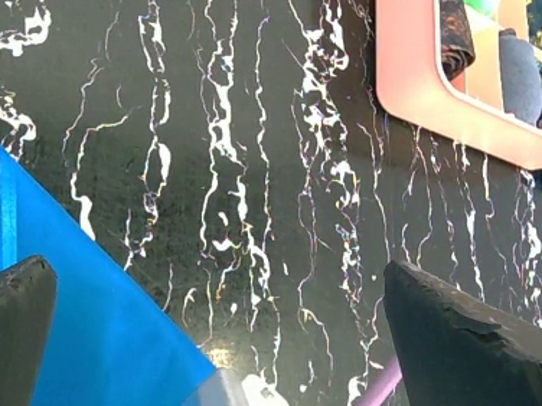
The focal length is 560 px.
In this picture, the cloth at (456, 42) is left of the gripper or right?
right
Give me the depth of the cloth at (456, 42). A rough figure will do.
507 mm
